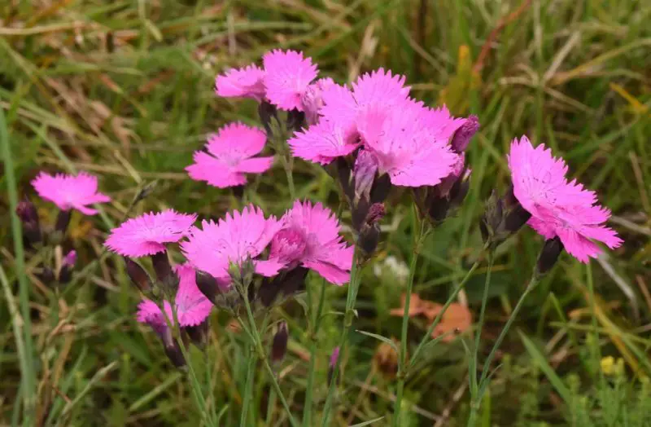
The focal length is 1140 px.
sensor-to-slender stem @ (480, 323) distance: 25.3 centimetres
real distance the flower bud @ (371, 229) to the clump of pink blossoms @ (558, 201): 4.1 centimetres
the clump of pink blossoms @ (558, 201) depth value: 24.5 centimetres
